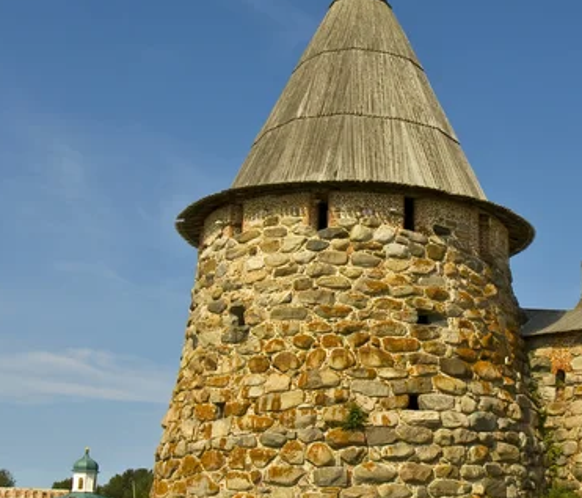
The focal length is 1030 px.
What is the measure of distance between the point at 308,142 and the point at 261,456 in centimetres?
449

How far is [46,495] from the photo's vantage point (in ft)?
246

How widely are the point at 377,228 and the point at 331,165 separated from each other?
1103 millimetres

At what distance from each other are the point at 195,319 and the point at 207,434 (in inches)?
76.4

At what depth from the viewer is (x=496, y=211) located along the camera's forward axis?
49.3 feet

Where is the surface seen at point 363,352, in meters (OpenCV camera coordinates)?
(0.93, 1.32, 13.31)

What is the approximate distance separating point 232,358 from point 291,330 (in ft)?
3.13

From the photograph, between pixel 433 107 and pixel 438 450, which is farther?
pixel 433 107

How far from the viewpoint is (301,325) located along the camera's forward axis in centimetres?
1352

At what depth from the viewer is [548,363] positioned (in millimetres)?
15363

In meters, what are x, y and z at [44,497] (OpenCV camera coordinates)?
(-17.37, 17.47, 75.08)

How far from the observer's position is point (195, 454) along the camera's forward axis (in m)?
14.0

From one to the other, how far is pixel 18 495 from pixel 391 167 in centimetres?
6714

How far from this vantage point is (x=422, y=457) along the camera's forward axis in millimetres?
13003

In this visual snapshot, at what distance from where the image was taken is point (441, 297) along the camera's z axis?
13.9 meters

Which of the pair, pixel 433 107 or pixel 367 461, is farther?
pixel 433 107

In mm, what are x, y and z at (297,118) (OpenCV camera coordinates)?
(93, -1951, 15431)

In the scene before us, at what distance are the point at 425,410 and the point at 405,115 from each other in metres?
4.58

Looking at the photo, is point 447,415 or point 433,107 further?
point 433,107

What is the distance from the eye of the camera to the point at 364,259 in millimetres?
13713

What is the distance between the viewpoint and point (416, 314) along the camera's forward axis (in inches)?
538
